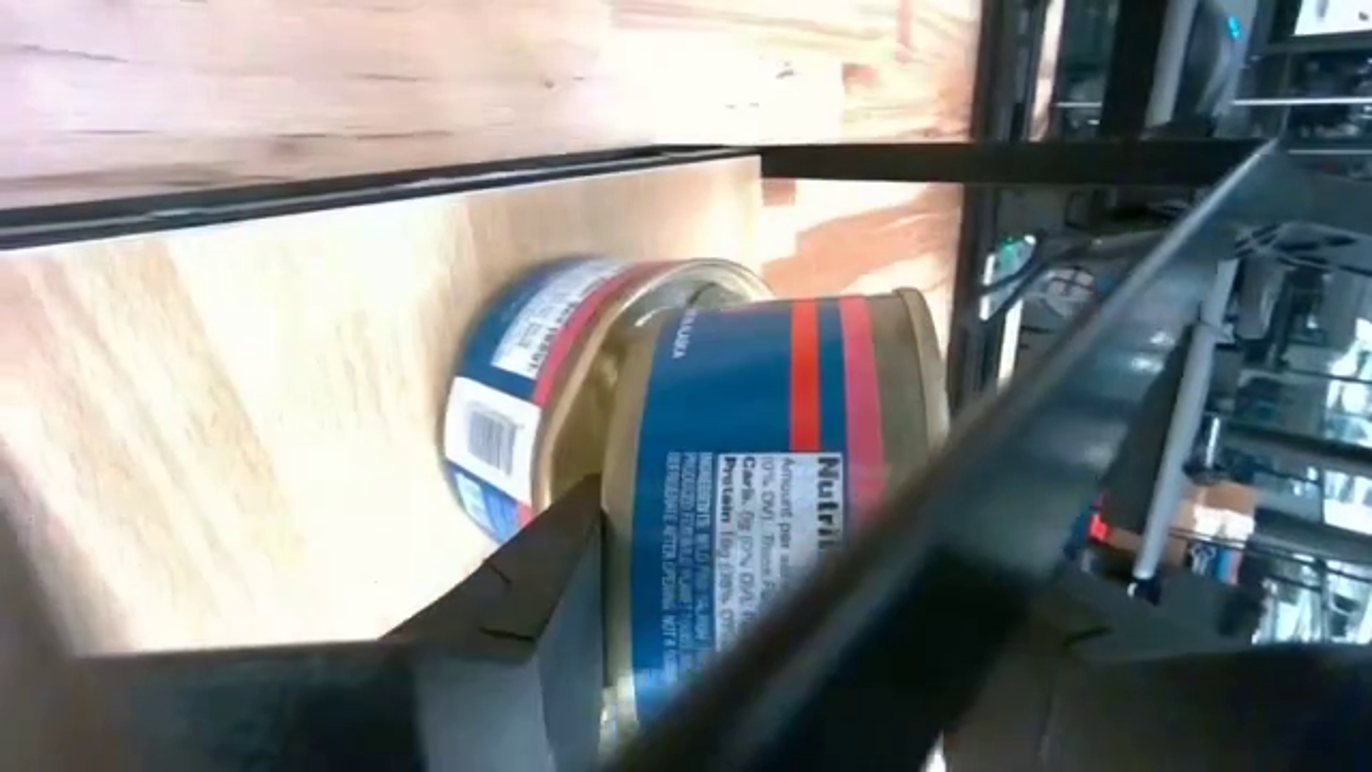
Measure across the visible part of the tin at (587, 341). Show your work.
Real span: about 6.8 cm
Endpoints: (452, 482), (665, 261)
Apparent span = sqrt((665 - 452)^2 + (482 - 261)^2) = 307 px
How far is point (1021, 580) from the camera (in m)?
0.07
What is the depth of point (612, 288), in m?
0.14
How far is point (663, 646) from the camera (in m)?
0.08
